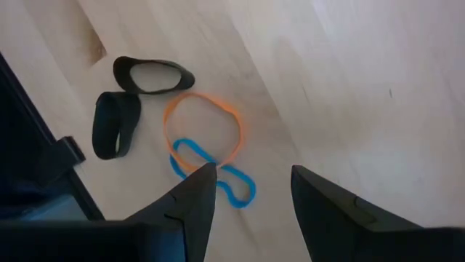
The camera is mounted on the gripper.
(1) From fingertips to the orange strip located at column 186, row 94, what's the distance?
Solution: 9.0 centimetres
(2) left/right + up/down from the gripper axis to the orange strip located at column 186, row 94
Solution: 4.6 centimetres left and 2.1 centimetres up
